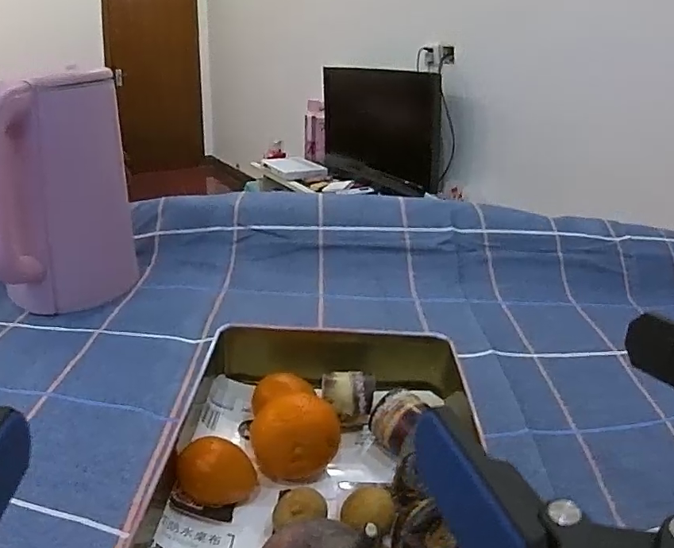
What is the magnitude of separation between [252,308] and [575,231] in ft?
1.227

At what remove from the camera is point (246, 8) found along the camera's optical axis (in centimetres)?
315.8

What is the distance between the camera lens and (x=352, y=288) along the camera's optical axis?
0.461 m

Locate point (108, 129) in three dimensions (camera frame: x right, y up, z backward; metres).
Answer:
(-0.199, 0.131, -0.385)

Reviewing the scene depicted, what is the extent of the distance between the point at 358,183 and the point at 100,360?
184.2 cm

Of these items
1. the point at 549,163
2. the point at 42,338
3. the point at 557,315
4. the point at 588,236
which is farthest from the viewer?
the point at 549,163

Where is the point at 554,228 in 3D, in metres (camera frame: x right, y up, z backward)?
(0.250, 0.050, -0.511)

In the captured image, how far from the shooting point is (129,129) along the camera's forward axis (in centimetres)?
393.8

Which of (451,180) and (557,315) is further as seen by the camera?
(451,180)

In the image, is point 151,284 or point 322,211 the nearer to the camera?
point 151,284

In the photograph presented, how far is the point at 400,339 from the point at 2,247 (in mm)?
294

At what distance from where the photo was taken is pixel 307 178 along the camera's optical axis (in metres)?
2.224

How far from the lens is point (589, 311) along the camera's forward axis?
1.475 feet

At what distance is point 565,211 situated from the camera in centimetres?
140.7

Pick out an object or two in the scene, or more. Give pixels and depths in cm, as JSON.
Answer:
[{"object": "pink rectangular metal tin", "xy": [421, 364], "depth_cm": 31.4}, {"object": "stem", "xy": [366, 541], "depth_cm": 16.3}]

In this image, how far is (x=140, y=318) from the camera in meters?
0.384

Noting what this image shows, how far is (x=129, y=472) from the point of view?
229mm

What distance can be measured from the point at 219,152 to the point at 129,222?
4074 mm
